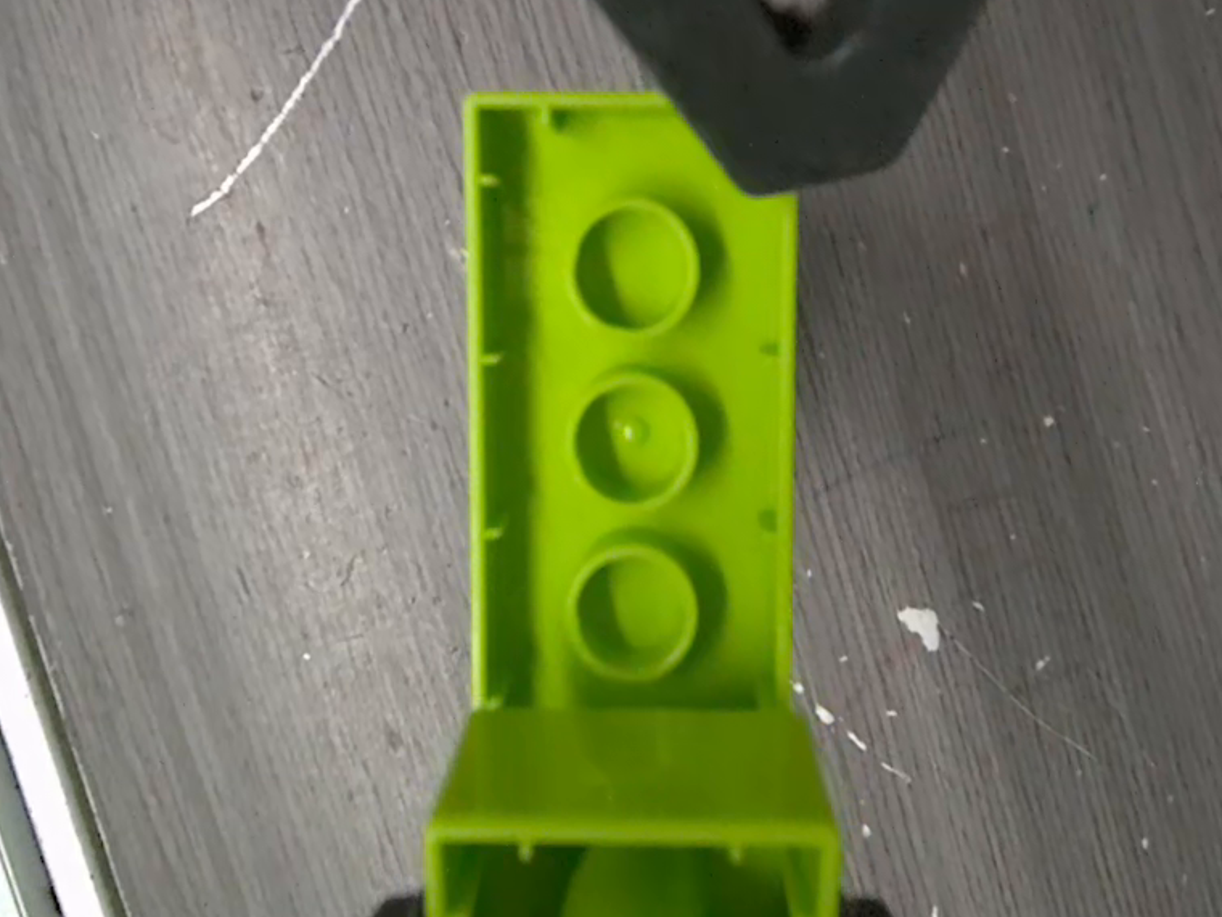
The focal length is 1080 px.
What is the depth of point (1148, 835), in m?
0.237
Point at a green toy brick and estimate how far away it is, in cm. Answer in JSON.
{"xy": [629, 263], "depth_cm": 10.2}
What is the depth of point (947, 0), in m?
0.081
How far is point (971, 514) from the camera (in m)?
0.232
